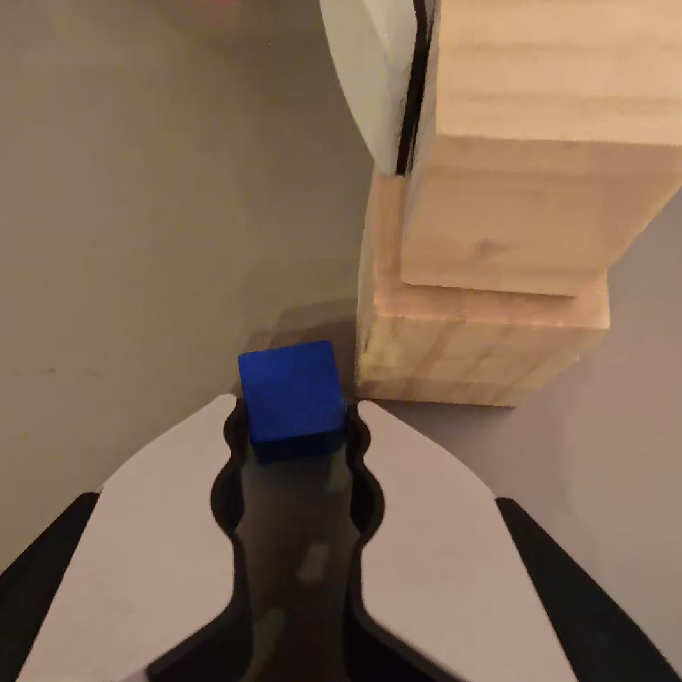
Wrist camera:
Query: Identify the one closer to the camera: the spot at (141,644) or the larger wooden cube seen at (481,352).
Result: The spot at (141,644).
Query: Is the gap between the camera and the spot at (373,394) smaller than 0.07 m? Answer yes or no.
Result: No.
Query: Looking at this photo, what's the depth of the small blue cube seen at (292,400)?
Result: 0.130 m.
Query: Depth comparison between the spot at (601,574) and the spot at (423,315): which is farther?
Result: The spot at (601,574).
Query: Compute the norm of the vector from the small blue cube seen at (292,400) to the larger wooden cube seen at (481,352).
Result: 0.047 m.
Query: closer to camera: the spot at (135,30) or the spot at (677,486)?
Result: The spot at (677,486).
